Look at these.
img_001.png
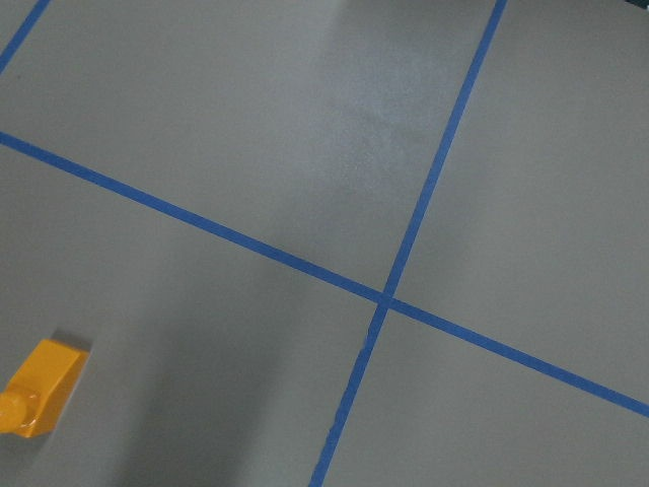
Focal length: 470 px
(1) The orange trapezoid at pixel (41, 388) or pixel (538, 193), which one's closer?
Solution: the orange trapezoid at pixel (41, 388)
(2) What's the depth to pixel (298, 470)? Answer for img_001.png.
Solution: 14.7 inches
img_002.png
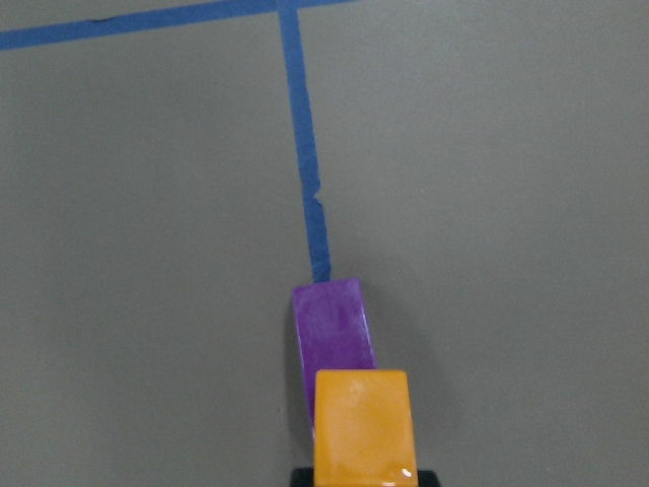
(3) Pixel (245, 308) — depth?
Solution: 9.0 inches
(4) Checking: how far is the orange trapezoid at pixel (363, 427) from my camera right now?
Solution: 5.9 inches
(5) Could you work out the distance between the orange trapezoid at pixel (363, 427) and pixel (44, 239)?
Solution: 7.2 inches
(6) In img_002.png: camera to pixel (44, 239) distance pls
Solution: 9.2 inches
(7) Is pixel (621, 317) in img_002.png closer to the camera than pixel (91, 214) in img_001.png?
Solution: yes
